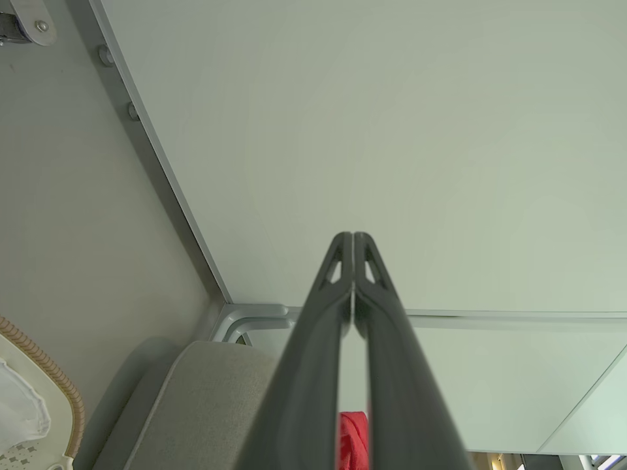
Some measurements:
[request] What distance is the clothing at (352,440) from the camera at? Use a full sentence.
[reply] The clothing at (352,440) is at a depth of 0.568 meters.
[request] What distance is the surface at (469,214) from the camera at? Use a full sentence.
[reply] The surface at (469,214) is at a depth of 0.624 meters.
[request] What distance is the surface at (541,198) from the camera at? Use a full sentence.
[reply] The surface at (541,198) is at a depth of 0.566 meters.
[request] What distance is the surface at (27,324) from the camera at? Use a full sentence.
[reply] The surface at (27,324) is at a depth of 0.488 meters.
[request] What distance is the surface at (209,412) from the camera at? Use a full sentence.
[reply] The surface at (209,412) is at a depth of 0.569 meters.
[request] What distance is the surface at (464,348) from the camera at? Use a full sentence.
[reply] The surface at (464,348) is at a depth of 0.908 meters.
